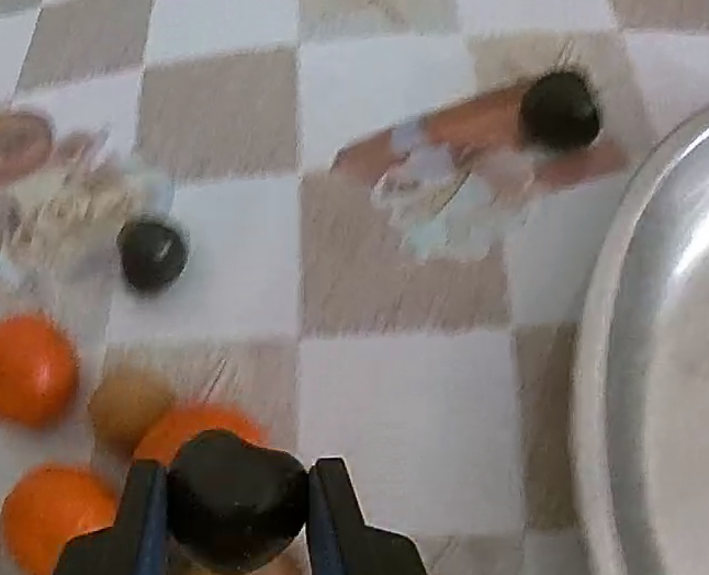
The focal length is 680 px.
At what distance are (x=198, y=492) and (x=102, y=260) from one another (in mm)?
144

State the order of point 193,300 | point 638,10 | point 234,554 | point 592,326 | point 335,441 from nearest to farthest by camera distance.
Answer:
point 234,554 < point 592,326 < point 335,441 < point 193,300 < point 638,10

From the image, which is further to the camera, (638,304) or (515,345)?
(515,345)

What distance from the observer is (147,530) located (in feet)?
0.301

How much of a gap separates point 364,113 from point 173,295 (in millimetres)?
96

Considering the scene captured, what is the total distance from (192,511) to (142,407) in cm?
8.4

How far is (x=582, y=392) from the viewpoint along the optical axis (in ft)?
0.531

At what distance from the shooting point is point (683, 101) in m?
0.234

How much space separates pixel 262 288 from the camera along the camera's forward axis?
21.9cm

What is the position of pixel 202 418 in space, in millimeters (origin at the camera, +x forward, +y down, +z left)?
(170, 34, 39)

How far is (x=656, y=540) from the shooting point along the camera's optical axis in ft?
0.551

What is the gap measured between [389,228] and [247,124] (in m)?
0.070

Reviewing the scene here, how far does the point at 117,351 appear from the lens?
21.4cm

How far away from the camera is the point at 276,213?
230mm

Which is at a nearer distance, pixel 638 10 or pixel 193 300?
pixel 193 300

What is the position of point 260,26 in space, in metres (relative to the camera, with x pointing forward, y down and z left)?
(0.268, -0.110, 0.036)

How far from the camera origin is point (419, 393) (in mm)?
199

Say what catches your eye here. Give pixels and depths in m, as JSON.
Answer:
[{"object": "dark avocado", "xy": [237, 503], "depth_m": 0.109}, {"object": "steel bowl", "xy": [671, 234], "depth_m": 0.187}]
